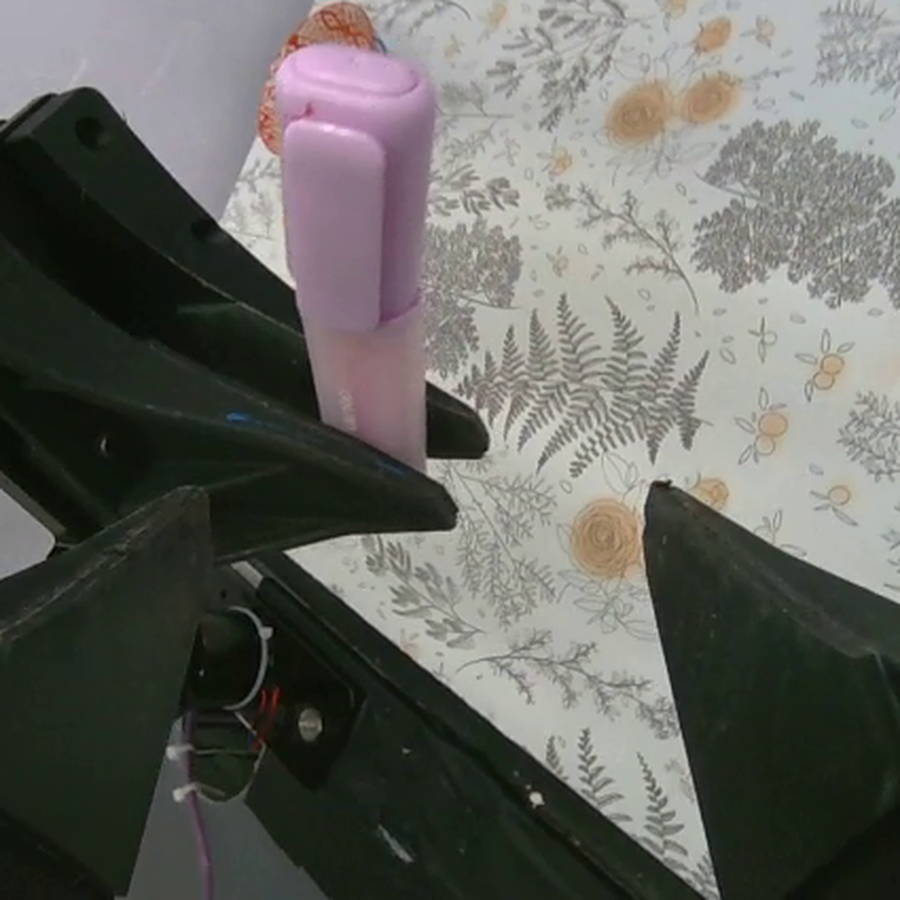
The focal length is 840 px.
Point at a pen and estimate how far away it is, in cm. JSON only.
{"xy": [356, 106], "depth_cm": 11.3}
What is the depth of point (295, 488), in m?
0.182
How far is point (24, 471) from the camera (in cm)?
19.2
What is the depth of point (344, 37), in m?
0.608
